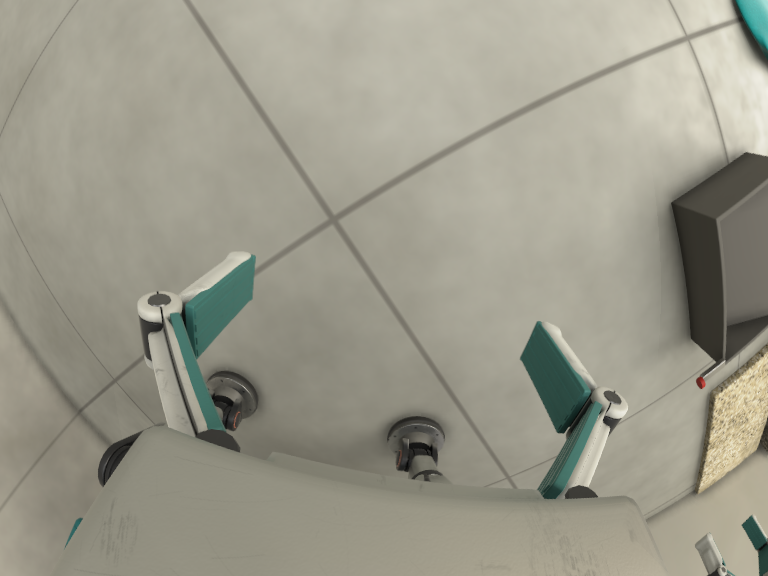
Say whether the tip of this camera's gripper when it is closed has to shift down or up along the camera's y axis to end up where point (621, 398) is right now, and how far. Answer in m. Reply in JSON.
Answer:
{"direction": "down", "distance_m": 0.034}

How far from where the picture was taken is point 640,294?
44.8cm

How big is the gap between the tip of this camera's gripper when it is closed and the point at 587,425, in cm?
10.3

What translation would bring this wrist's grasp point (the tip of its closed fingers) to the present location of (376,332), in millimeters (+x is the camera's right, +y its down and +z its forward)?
(-16, 52, 320)

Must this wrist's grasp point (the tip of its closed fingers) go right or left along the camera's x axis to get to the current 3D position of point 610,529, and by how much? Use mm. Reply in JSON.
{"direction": "right", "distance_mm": 35}

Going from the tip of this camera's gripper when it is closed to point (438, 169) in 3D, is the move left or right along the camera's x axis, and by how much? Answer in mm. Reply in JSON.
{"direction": "right", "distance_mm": 59}

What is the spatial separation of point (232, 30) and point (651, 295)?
71.2 centimetres

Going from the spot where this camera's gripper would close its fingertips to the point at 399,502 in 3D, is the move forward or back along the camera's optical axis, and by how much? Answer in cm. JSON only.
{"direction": "back", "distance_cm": 12.6}

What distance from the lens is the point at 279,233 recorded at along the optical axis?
0.44m

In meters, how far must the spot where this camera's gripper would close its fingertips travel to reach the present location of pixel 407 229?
0.27

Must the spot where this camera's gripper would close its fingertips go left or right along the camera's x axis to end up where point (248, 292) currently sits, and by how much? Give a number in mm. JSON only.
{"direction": "left", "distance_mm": 72}

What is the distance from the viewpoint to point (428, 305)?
1.548ft

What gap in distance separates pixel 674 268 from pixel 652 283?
0.05 meters

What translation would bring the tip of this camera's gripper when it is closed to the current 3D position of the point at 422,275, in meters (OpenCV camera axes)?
(0.044, -0.027, 0.283)

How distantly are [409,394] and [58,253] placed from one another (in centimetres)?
70.5

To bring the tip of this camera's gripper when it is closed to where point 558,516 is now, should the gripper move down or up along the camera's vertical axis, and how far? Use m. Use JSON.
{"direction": "down", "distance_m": 0.028}

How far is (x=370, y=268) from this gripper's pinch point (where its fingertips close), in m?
0.29

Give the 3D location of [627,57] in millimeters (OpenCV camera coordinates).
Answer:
(322, -304, 316)

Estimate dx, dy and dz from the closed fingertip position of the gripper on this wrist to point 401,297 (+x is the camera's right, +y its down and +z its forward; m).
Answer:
(0.017, 0.002, 0.297)

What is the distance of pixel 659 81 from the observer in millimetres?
321
